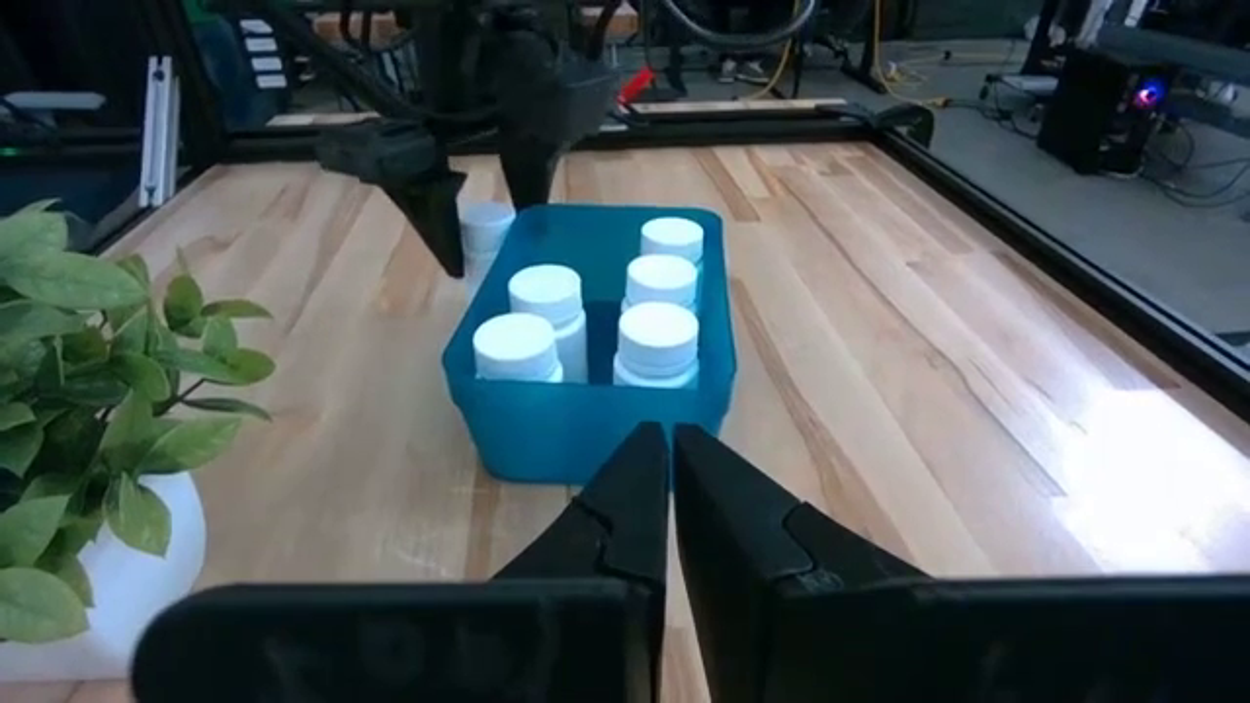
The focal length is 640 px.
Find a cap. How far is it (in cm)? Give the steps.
Pixel: (514, 338)
Edges: (473, 346), (555, 346)
Size in pixels = 555 - 473 = 82 px
Actual size ≈ 3.5 cm
Distance = focal length × actual size / size in pixels = 640 × 3.5 / 82 = 27.3 cm
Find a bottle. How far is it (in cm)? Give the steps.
Pixel: (657, 330)
Edges: (618, 345), (696, 345)
Size in pixels = 696 - 618 = 78 px
Actual size ≈ 3.4 cm
Distance = focal length × actual size / size in pixels = 640 × 3.4 / 78 = 27.9 cm
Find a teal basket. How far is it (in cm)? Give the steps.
Pixel: (549, 428)
Edges: (448, 344), (733, 344)
Size in pixels = 733 - 448 = 285 px
Actual size ≈ 13.0 cm
Distance = focal length × actual size / size in pixels = 640 × 13.0 / 285 = 29.2 cm
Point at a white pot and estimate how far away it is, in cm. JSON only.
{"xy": [141, 582], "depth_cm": 21.9}
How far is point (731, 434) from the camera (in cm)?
33.2
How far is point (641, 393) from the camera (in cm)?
25.9
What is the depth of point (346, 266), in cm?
48.4
